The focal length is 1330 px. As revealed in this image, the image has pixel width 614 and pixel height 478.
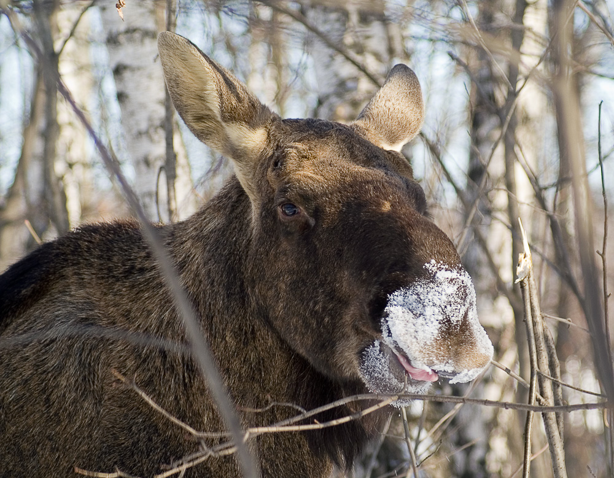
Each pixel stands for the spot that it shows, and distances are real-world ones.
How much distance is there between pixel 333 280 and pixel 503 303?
863 cm

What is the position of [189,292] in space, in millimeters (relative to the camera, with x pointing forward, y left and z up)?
(7070, 624, -287)

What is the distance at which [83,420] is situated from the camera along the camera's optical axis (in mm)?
6465

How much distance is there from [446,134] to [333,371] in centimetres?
1204

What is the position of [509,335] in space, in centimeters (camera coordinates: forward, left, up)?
(1408, -215, -103)

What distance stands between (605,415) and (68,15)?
18505 millimetres

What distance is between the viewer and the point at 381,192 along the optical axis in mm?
6109

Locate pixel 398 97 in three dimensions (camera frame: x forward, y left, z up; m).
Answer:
(9.13, -0.63, 0.97)

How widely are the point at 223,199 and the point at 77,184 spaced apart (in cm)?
1831

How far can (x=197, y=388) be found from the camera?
21.6 ft

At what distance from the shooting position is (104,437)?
6375 mm

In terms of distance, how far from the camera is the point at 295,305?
20.8 ft

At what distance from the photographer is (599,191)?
119ft

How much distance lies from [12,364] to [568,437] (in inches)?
704

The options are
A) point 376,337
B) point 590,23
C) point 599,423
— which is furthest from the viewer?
point 599,423

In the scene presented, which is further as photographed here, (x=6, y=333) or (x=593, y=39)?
(x=593, y=39)

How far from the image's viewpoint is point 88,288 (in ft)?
23.8

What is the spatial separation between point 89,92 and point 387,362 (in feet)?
80.3

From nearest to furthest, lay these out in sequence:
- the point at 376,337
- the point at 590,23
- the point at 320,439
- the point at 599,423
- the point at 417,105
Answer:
the point at 376,337 < the point at 320,439 < the point at 417,105 < the point at 590,23 < the point at 599,423

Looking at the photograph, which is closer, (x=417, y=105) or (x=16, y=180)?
(x=417, y=105)

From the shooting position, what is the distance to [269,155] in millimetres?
7070

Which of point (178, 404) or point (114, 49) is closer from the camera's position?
point (178, 404)

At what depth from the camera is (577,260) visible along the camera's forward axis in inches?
685
